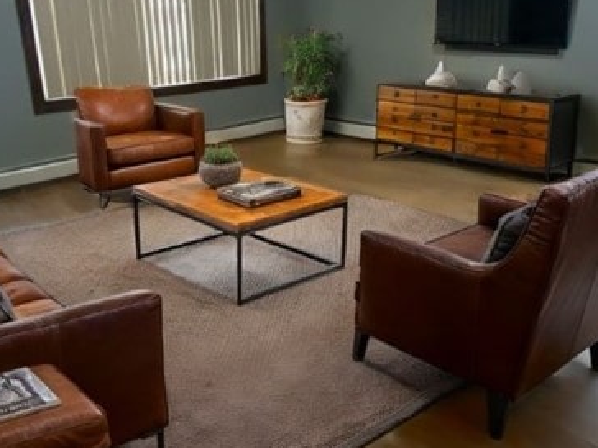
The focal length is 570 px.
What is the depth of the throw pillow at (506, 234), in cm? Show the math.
Endpoints: (525, 205), (491, 263)
Physical size ≈ 21.8 cm
Size in the image = √((525 − 491)² + (263 − 205)²) = 67 px
Depth = focal length × physical size / size in the image = 570 × 21.8 / 67 = 185.5 cm
